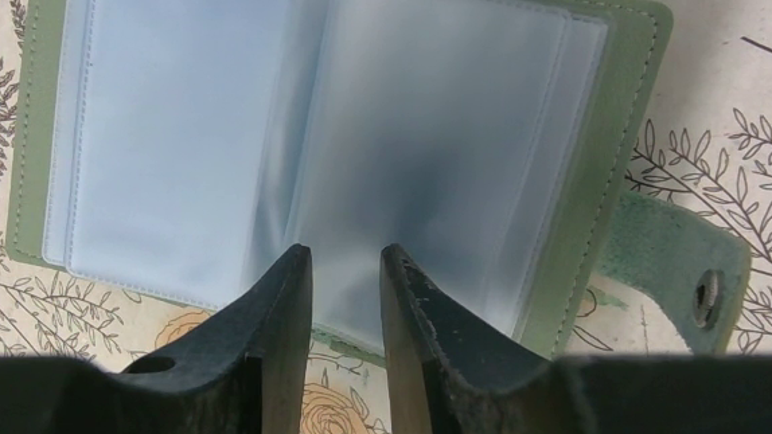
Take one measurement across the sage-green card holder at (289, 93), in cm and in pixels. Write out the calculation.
Real span: about 19.2 cm
Edges: (21, 86), (689, 212)
Apparent span = sqrt((689 - 21)^2 + (212 - 86)^2) = 680 px
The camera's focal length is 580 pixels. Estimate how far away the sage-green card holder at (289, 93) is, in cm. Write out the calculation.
Distance from the camera = focal length * real span / apparent span = 580 * 19.2 / 680 = 16.4 cm
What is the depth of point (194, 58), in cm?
15.4
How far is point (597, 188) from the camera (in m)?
0.134
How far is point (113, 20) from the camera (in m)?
0.160
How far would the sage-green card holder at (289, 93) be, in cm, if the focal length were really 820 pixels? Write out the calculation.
Distance from the camera = focal length * real span / apparent span = 820 * 19.2 / 680 = 23.2 cm
